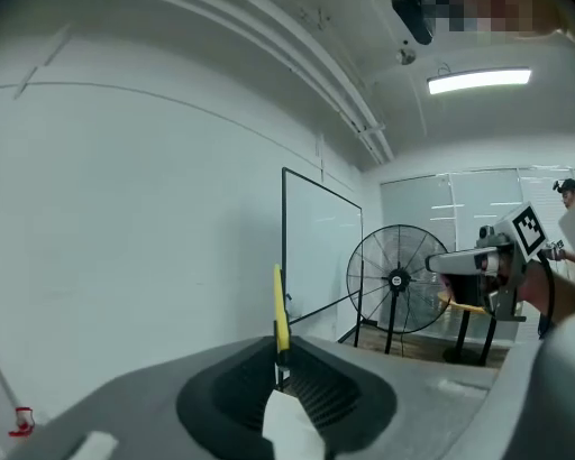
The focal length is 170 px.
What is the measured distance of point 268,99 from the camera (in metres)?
1.36

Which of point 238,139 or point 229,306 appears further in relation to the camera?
point 238,139

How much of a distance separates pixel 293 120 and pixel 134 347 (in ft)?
6.89

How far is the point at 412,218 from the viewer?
213.3 centimetres

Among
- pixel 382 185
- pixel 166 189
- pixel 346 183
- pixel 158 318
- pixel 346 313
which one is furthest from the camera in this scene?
pixel 382 185

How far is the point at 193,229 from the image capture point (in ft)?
2.68

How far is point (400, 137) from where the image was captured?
2.30m

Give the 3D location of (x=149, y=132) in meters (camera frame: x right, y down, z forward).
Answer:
(-0.696, -0.530, 0.678)

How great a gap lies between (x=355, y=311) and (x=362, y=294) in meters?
1.28

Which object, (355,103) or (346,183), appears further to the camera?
(346,183)

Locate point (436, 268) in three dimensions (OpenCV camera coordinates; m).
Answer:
(1.008, 0.229, 0.921)

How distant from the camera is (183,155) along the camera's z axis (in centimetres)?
80.8

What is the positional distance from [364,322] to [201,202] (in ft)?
8.98

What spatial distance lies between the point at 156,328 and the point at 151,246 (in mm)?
402

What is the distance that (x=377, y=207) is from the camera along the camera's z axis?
2474mm

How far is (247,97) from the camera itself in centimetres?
118.3

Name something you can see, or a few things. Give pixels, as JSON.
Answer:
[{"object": "knife", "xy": [279, 304]}]

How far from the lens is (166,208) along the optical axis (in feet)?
2.39
